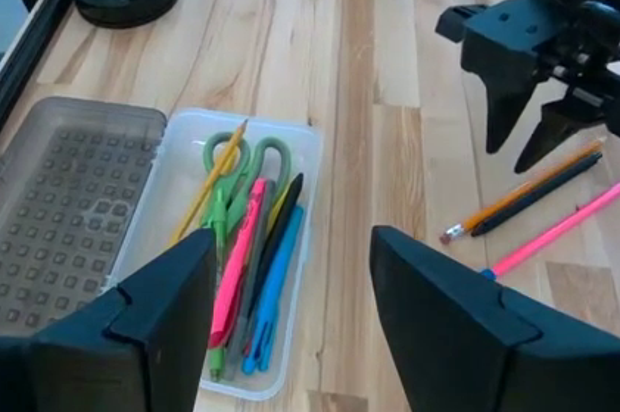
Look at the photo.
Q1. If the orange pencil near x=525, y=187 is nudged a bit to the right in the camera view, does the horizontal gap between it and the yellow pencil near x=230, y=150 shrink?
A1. no

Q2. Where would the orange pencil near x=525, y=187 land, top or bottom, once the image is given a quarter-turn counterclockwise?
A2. top

